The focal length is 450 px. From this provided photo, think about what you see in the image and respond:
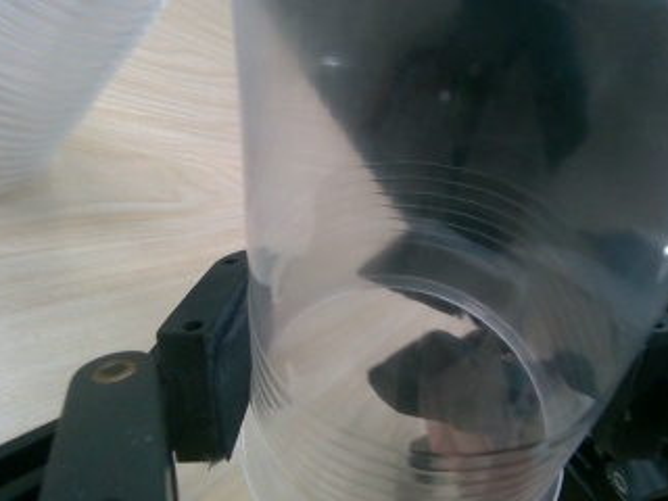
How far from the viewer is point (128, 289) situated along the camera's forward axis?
0.612 ft

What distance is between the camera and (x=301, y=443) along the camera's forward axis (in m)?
0.079

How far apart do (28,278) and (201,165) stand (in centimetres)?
13.5

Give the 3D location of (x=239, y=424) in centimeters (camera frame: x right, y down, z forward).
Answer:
(-1.7, 3.1, 8.1)

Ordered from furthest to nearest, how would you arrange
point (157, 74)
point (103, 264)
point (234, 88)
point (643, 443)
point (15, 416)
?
point (234, 88), point (157, 74), point (103, 264), point (15, 416), point (643, 443)

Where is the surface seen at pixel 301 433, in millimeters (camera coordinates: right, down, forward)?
(-5, 31, 78)

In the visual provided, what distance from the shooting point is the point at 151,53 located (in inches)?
12.15

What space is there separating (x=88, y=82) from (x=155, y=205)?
8.2 cm

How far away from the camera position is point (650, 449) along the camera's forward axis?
7.4 centimetres

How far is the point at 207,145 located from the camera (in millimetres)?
295

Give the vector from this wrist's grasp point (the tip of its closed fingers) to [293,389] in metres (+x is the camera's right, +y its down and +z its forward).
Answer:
(-0.022, 0.016, -0.036)

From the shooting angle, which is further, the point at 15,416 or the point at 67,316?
the point at 67,316

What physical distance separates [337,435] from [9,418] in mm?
109

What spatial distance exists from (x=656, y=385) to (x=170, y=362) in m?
0.078

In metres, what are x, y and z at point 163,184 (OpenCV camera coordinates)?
(-0.088, -0.034, 0.240)

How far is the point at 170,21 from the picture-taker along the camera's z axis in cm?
35.9

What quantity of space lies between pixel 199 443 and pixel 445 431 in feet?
0.131

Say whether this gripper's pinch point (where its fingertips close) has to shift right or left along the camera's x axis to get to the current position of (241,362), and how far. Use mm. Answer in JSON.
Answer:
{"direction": "left", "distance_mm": 32}

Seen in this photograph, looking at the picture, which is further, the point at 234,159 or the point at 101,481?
the point at 234,159

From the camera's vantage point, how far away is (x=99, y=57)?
14.6cm

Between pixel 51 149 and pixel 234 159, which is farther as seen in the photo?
pixel 234 159

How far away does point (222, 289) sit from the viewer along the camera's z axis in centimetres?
8.4

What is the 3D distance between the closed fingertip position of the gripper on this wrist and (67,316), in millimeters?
119

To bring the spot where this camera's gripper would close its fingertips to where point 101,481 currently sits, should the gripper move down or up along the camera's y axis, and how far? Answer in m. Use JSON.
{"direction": "down", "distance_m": 0.017}

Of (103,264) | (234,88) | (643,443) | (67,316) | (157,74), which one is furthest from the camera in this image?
(234,88)

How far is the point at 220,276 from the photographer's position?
0.291 ft

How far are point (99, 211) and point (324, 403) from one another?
163 mm
